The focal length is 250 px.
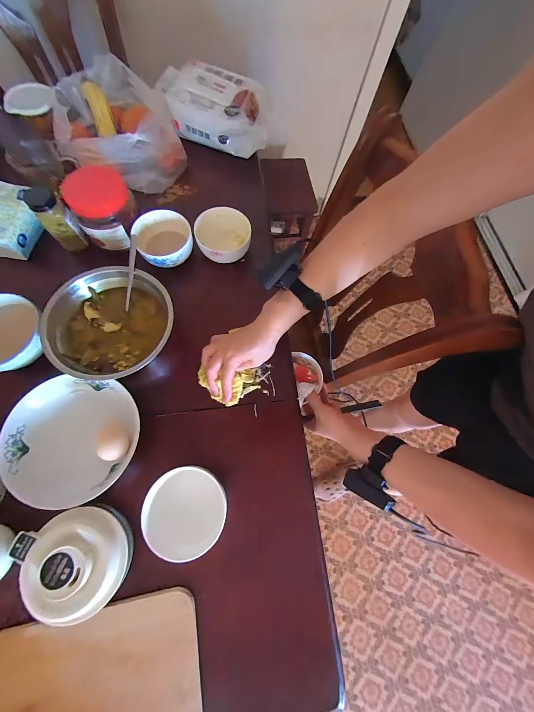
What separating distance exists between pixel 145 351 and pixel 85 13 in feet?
3.48

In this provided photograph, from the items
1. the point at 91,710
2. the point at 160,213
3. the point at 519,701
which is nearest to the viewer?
the point at 91,710

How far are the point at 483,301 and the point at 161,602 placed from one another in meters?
0.62

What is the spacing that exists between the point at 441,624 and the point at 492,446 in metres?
1.14

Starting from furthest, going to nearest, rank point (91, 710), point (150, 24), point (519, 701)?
point (519, 701) → point (150, 24) → point (91, 710)

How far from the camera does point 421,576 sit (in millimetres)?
1065

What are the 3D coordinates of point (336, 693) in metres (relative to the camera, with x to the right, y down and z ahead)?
(0.093, 0.450, 0.338)

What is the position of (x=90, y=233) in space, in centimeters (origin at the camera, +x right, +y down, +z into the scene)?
(-32.2, -22.3, 46.2)

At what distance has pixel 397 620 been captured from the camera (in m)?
1.01

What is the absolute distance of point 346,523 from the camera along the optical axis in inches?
43.72

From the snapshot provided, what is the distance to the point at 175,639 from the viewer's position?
0.34 meters

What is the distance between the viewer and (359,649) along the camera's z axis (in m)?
0.98

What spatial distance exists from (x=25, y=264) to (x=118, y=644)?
651mm

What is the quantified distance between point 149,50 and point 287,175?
2.195ft

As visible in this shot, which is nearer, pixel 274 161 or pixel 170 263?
pixel 170 263

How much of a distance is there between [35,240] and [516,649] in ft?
6.91

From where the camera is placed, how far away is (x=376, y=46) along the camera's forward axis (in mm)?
1066

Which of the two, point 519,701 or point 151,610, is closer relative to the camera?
point 151,610

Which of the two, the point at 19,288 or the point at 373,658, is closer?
the point at 19,288

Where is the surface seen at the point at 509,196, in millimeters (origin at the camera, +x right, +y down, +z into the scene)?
(210, -138, 216)

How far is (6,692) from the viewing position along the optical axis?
0.31m

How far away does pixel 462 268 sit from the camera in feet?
1.19

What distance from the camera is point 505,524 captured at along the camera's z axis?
0.25 metres
